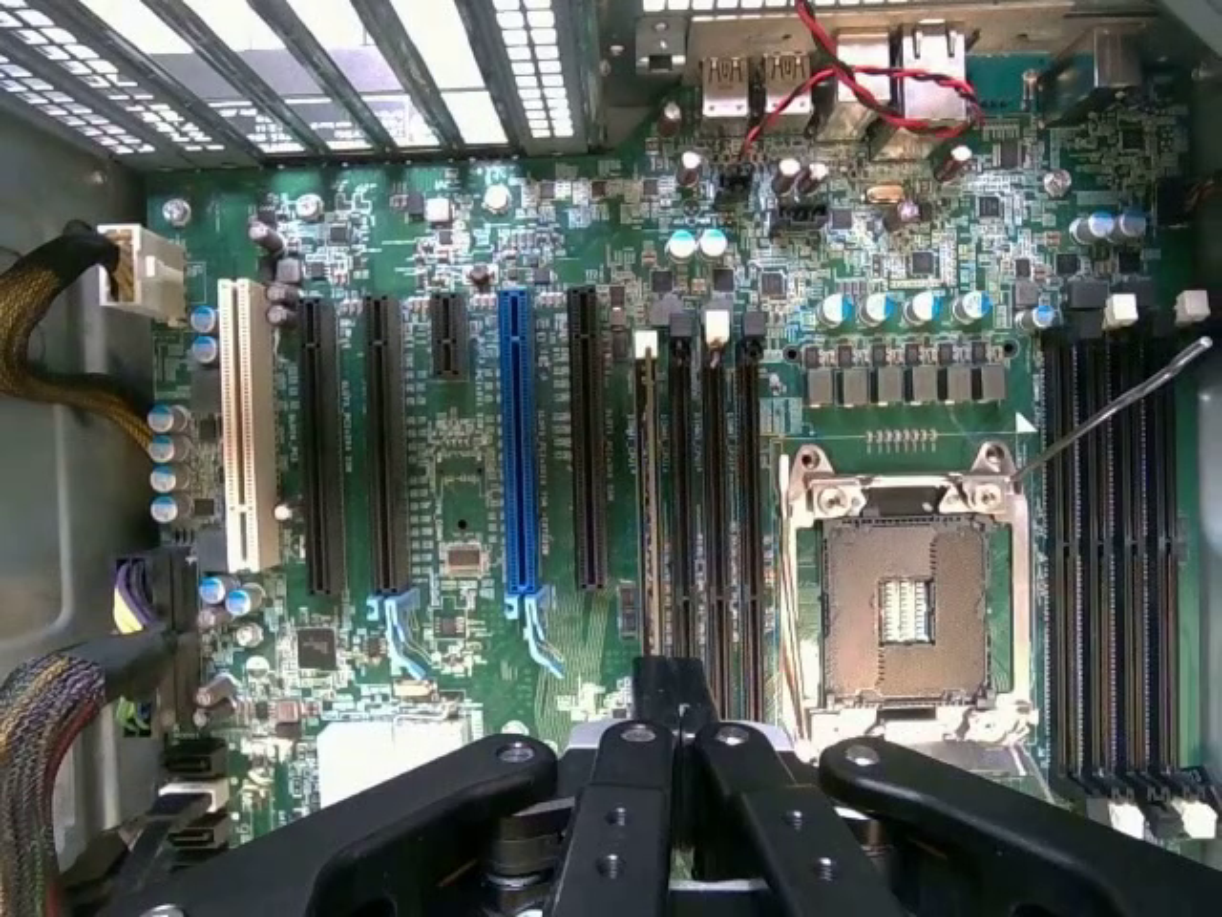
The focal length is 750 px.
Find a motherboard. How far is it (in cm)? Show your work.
Location: (516, 428)
Endpoints: (157, 470), (1193, 419)
Apparent size = sqrt((1193 - 157)^2 + (470 - 419)^2) = 1037 px
Actual size: about 31.5 cm
Distance from the camera = focal length * actual size / apparent size = 750 * 31.5 / 1037 = 22.8 cm
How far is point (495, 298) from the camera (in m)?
0.231
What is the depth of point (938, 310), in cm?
22.1
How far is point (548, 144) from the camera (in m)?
0.222
